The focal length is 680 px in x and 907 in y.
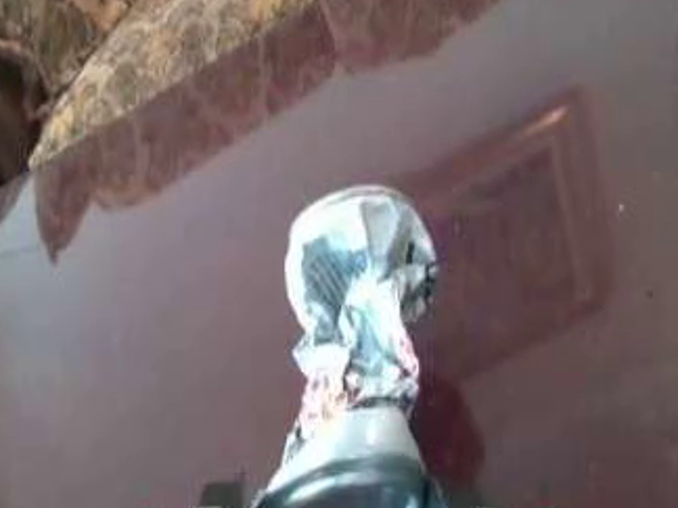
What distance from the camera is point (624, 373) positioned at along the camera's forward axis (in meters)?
0.227

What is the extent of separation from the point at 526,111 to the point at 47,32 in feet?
3.403

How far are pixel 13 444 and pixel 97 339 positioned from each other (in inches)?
2.54

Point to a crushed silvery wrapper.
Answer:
[352,314]

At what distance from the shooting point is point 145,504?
0.270 m

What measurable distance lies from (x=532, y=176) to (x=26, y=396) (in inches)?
11.38

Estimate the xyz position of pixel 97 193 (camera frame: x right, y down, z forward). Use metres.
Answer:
(-0.209, -0.039, 0.573)

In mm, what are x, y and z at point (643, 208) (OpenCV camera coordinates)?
(120, -14, 280)

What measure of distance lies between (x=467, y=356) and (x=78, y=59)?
1.113 metres

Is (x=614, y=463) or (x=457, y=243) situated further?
(x=457, y=243)

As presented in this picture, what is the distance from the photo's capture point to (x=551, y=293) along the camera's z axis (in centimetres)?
26.8

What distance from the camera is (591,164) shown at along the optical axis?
317 mm

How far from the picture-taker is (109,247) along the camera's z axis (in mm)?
479

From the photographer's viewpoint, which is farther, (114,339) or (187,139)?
(187,139)

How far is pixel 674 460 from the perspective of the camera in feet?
0.651

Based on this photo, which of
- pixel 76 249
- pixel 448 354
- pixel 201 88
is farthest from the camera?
pixel 201 88

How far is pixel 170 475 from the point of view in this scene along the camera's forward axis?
278mm

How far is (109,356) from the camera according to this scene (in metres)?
0.370
